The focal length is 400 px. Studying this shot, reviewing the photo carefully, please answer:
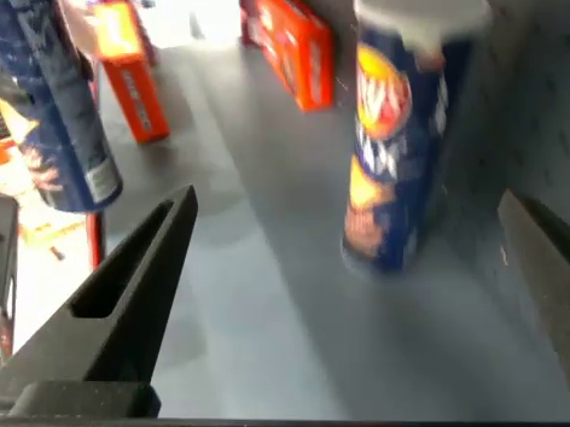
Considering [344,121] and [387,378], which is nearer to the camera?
[387,378]

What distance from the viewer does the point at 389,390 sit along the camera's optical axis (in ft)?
0.895

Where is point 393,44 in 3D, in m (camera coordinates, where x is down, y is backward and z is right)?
(-0.088, -0.198, 0.056)

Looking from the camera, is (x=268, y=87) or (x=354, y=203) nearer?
(x=354, y=203)

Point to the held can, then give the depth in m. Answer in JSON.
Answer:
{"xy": [59, 104], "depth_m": 0.296}

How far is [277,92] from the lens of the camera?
0.543 meters

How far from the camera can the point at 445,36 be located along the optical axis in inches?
7.45

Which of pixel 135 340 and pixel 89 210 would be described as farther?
pixel 89 210

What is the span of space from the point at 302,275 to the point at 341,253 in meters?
0.042

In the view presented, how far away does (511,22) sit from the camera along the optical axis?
22.4 centimetres

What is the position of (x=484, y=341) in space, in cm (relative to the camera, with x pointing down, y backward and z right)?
(10.0, -29.0, 15.4)

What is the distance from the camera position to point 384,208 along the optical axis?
0.279 metres

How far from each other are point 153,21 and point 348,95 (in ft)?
1.147

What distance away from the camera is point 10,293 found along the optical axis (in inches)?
20.57

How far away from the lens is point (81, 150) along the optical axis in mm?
322

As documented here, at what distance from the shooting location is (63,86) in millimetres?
292

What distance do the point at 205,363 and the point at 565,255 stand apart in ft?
0.870

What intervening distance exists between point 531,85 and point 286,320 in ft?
0.782
